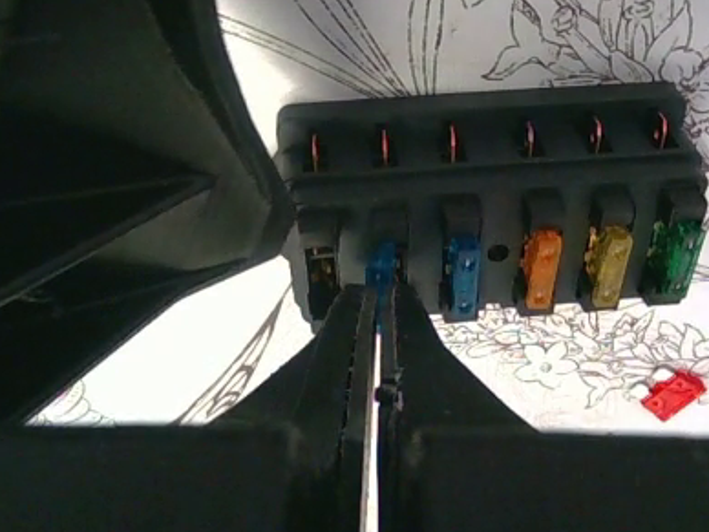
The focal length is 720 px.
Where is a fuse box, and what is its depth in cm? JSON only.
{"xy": [530, 200], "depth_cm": 15.1}
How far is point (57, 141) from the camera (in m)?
0.085
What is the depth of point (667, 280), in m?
0.160
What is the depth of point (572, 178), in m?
0.152
